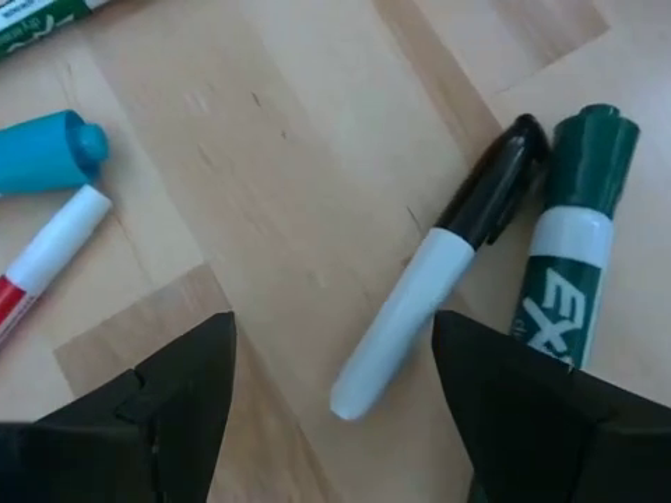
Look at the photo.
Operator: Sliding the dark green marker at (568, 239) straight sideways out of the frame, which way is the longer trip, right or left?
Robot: Left.
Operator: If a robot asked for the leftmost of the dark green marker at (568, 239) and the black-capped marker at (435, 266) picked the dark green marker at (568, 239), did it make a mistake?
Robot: Yes.
